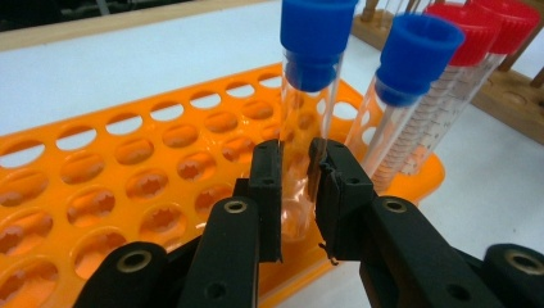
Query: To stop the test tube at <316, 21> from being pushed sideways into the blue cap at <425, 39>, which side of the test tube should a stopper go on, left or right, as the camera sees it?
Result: right
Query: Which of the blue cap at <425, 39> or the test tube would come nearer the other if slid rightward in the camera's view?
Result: the test tube
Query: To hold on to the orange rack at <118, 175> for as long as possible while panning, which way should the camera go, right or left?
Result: left
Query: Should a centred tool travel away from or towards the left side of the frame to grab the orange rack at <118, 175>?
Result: towards
